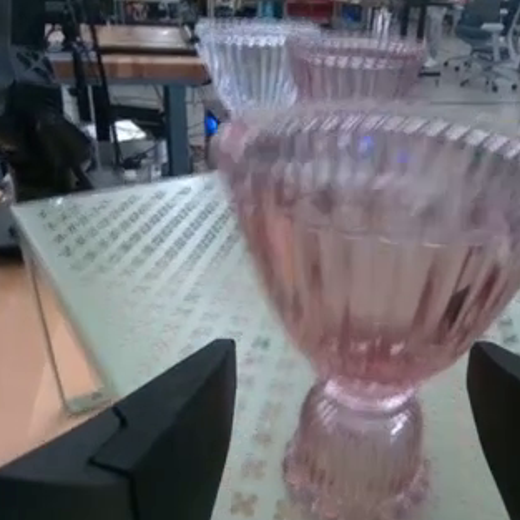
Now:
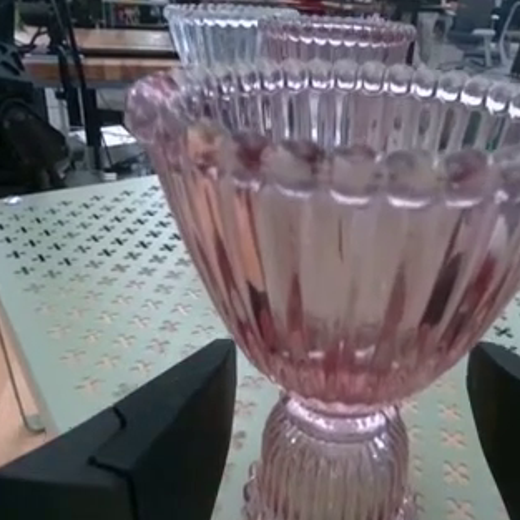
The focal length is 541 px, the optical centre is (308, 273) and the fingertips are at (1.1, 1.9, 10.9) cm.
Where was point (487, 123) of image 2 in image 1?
[488, 160]
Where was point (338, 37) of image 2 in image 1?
[357, 58]
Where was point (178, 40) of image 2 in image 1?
[209, 55]
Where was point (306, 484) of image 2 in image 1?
[339, 452]
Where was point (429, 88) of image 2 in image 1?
[439, 127]
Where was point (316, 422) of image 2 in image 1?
[349, 402]
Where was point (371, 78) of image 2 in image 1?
[392, 119]
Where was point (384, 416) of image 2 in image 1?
[407, 397]
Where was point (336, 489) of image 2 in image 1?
[365, 456]
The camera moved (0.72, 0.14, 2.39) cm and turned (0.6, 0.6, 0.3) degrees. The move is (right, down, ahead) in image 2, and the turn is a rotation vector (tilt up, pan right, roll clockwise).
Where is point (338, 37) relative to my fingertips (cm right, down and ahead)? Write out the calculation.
Match in image 1: (357, 58)
Lens distortion: small
Corrected for the turn = (357, 58) rotated by (-0.6, -0.6, -0.3) degrees = (350, 64)
Shift in y = 64 − 37 = 27 px
Pixels from centre = 64 − 273 = -209 px
Depth = (focal length × move down − pixels from centre × move ahead) / shift = (541 × 0.14 − (-209) × 2.39) / 27 = (75.74 − (-499.51)) / 27 = 575.25 / 27 = 21.3 cm
Right of the camera = (x − centre x) × depth / focal length = (338 − 308) × 21.3 / 541 = 1.2 cm
Down from the camera = (y − centre y) × depth / focal length = (37 − 273) × 21.3 / 541 = -9.3 cm
From the fingertips = (right, down, depth) − fingertips = (1.2, -9.3, 21.3) − (1.1, 1.9, 10.9) = (0.1, -11.2, 10.4) cm
Between the fingers? no
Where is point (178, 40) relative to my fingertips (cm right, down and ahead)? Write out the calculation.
Match in image 1: (209, 55)
Lens distortion: small
Corrected for the turn = (209, 55) rotated by (-0.6, -0.6, -0.3) degrees = (202, 62)
Shift in x = 202 − 178 = 24 px
Pixels from centre = 202 − 308 = -106 px
Depth = (focal length × move right − pixels from centre × move ahead) / shift = (541 × 0.72 − (-106) × 2.39) / 24 = (389.52 − (-253.34)) / 24 = 642.86 / 24 = 26.8 cm
Right of the camera = (x − centre x) × depth / focal length = (178 − 308) × 26.8 / 541 = -6.4 cm
Down from the camera = (y − centre y) × depth / focal length = (40 − 273) × 26.8 / 541 = -11.5 cm
From the fingertips = (right, down, depth) − fingertips = (-6.4, -11.5, 26.8) − (1.1, 1.9, 10.9) = (-7.5, -13.4, 15.9) cm
Between the fingers? no
